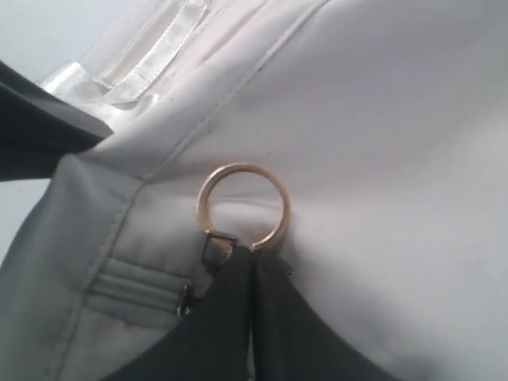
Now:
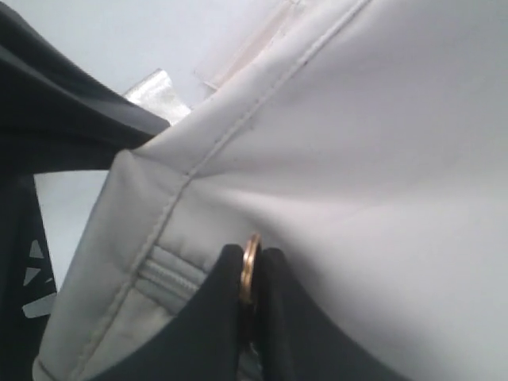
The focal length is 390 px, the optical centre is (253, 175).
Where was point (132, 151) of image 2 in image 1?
[78, 155]
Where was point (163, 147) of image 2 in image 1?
[118, 150]
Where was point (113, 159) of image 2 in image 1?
[57, 164]
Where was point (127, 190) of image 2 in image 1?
[75, 202]
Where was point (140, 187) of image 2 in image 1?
[91, 197]
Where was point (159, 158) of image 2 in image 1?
[111, 163]
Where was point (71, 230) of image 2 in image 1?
out of view
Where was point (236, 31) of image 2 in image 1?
[125, 23]
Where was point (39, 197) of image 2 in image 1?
out of view
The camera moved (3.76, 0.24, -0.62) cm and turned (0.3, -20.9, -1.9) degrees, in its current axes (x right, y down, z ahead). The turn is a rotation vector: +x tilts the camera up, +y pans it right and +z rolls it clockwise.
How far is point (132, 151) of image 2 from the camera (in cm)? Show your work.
In image 1: (78, 155)
Lens distortion: small
Corrected for the turn = (78, 155) rotated by (-0.3, 20.9, 1.9) degrees = (231, 156)
Shift in x = 231 - 132 = 99 px
Pixels from centre = 231 - 253 = -22 px
Depth = (focal length · move right - pixels from centre · move ahead) / shift = (390 · 3.76 - (-22) · (-0.62)) / 99 = (1466.4 - 13.64) / 99 = 1452.76 / 99 = 14.7 cm
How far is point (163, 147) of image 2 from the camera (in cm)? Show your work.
In image 1: (118, 150)
Lens distortion: small
Corrected for the turn = (118, 150) rotated by (-0.3, 20.9, 1.9) degrees = (266, 151)
Shift in x = 266 - 163 = 103 px
Pixels from centre = 266 - 253 = 13 px
Depth = (focal length · move right - pixels from centre · move ahead) / shift = (390 · 3.76 - 13 · (-0.62)) / 103 = (1466.4 - (-8.06)) / 103 = 1474.46 / 103 = 14.3 cm
